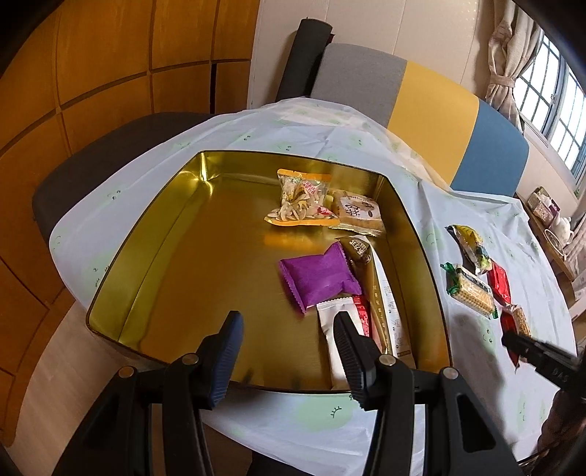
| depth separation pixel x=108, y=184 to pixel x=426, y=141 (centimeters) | 45.9 |
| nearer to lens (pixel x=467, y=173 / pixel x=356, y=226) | pixel x=356, y=226 |
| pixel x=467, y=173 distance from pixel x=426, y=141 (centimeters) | 24.6 |
